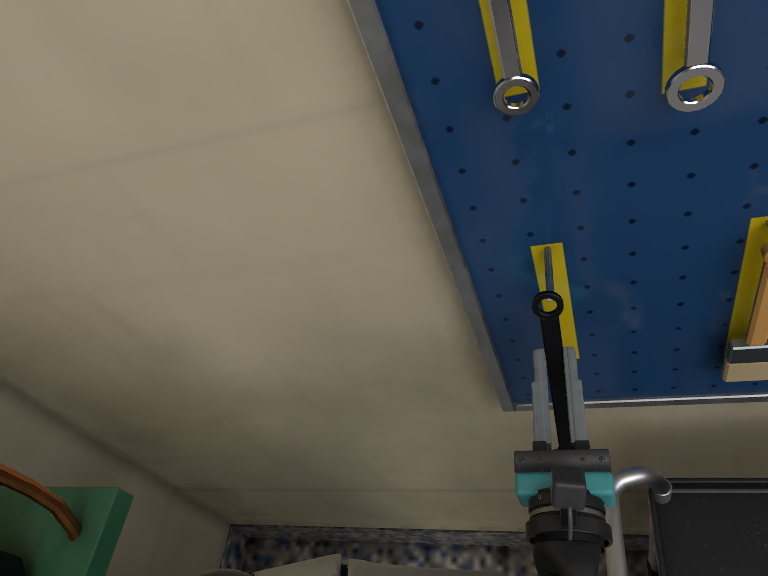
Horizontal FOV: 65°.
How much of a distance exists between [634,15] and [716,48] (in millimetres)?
70

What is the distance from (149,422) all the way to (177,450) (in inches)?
5.67

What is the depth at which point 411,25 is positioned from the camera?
45.7 centimetres

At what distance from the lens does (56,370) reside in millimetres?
1071

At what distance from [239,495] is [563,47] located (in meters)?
1.401

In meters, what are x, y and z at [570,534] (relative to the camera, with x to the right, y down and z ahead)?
(0.142, 0.187, 0.454)

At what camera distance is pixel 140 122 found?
59.1 cm

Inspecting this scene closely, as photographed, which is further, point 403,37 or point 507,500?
point 507,500

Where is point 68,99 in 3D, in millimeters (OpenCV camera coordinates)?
(-305, -182, 579)

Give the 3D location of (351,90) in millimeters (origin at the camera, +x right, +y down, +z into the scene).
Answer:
(-29, -176, 534)

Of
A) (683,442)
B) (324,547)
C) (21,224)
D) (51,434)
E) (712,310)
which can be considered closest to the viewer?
(712,310)

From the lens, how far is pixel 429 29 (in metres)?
0.458

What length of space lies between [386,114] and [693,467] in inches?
36.01

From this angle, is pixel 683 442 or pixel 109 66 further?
pixel 683 442

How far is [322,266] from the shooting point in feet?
2.432

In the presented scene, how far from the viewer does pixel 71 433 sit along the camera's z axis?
1285mm

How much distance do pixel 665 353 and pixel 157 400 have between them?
87.4cm

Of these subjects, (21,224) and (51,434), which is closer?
(21,224)

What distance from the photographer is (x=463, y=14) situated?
1.463 feet

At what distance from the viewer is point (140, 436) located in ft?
4.223

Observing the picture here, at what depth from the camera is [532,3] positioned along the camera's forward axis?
433 millimetres

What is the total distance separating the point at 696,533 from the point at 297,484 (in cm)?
91.7

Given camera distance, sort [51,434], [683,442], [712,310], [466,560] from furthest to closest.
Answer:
[466,560], [51,434], [683,442], [712,310]
